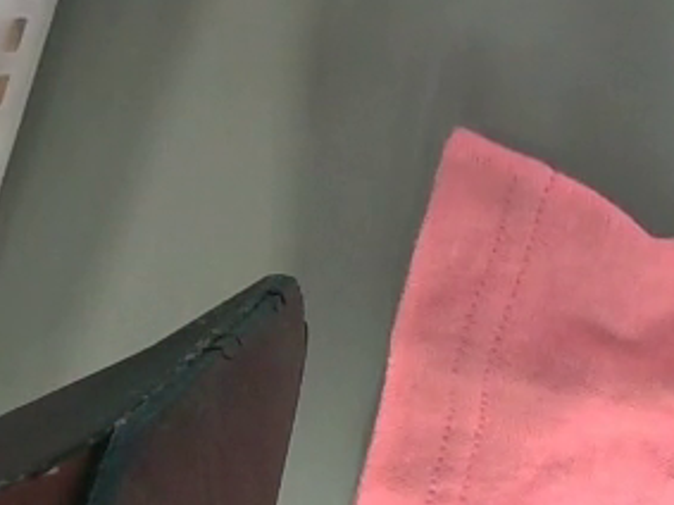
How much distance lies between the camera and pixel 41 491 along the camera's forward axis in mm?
78

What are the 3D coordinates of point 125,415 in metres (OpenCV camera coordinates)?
(-0.020, 0.016, 0.096)

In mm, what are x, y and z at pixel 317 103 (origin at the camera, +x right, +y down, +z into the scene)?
(-3, -28, 178)

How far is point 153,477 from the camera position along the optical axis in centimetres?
9.7

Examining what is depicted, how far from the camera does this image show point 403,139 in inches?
6.85

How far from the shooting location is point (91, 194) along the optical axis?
0.646 feet

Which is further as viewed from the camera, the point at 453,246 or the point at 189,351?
the point at 453,246

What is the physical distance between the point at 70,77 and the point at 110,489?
124 mm

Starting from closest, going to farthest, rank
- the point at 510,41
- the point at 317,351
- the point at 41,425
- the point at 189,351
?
the point at 41,425
the point at 189,351
the point at 510,41
the point at 317,351

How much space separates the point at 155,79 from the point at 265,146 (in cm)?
2.6

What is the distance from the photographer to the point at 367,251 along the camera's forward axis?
7.07 inches

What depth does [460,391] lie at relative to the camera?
0.173 metres

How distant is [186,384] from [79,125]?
104 millimetres

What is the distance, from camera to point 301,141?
181 mm

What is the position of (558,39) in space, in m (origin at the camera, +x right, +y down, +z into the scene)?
(0.039, -0.038, 0.161)

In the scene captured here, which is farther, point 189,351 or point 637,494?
point 637,494

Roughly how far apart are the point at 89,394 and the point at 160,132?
0.095 meters

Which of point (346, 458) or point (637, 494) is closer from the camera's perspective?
point (637, 494)

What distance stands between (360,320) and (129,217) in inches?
2.01

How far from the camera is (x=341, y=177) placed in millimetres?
179

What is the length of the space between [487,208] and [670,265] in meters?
0.034

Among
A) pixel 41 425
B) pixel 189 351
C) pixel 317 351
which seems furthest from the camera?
pixel 317 351

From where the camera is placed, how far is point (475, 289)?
0.167 metres
